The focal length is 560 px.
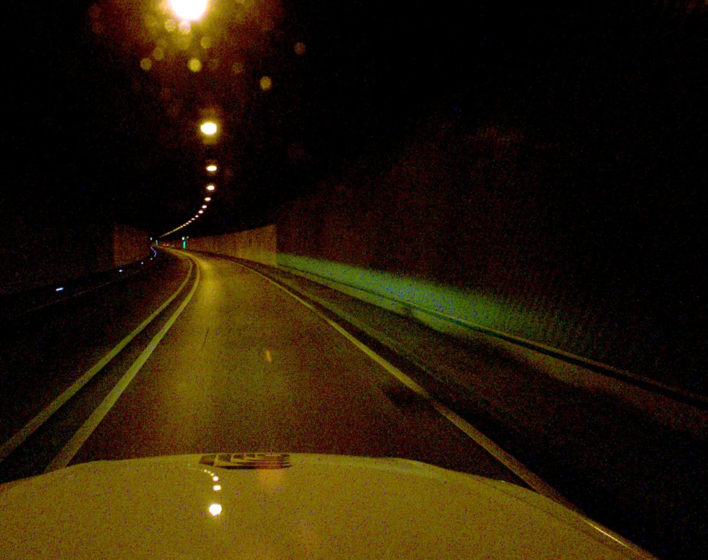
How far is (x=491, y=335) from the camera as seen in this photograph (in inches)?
303

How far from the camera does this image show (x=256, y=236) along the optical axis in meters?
43.1

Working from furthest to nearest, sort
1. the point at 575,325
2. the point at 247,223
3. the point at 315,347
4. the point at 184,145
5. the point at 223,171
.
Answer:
the point at 247,223, the point at 223,171, the point at 184,145, the point at 315,347, the point at 575,325

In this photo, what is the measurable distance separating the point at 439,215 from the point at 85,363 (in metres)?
5.77

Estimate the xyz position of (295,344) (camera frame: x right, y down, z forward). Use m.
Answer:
(-0.87, 0.96, 8.43)

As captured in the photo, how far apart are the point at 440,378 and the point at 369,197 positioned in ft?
25.5

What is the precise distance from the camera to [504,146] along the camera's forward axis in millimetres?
7082

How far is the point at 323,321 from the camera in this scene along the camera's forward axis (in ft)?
35.7

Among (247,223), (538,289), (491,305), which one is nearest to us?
(538,289)

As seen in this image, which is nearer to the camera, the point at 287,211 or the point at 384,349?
the point at 384,349

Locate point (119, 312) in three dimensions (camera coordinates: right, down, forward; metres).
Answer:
(-5.25, 0.76, 11.94)

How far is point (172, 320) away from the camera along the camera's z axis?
10.8 metres

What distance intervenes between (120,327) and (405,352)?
17.6 feet

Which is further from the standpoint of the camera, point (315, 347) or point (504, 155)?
point (315, 347)

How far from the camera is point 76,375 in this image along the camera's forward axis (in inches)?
242

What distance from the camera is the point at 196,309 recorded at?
12816 millimetres

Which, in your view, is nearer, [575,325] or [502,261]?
[575,325]

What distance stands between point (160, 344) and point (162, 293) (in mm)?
9292

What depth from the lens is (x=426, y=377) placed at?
6.49m

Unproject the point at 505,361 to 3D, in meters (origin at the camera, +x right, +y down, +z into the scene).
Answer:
(1.68, 0.91, 6.89)

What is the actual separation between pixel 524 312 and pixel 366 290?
7.52m

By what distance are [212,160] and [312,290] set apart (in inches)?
298

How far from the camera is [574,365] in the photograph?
599 centimetres
